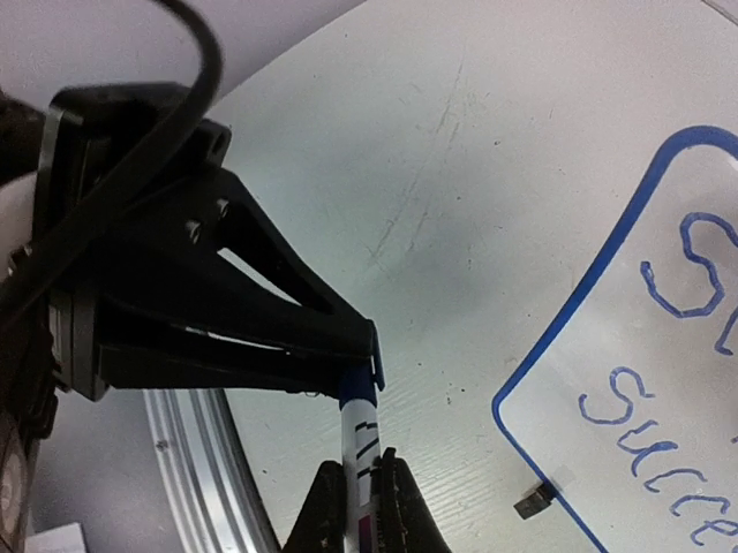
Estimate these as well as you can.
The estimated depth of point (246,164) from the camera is 17.5 in.
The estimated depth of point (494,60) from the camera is 14.0 in.
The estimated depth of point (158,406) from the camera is 14.2 in.
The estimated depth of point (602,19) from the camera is 12.6 in.
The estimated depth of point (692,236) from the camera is 3.7 in.
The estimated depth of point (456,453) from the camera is 10.1 in.
